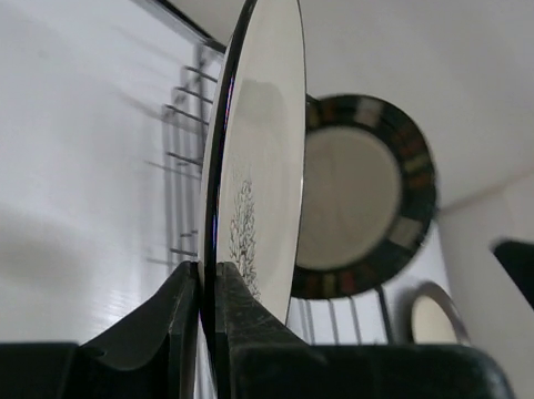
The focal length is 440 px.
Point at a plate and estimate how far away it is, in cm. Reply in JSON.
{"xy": [370, 201], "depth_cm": 41.7}
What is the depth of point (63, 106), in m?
0.420
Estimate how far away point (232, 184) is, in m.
0.164
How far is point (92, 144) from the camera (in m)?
0.428
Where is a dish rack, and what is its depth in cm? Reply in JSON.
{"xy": [188, 114], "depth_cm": 51.8}
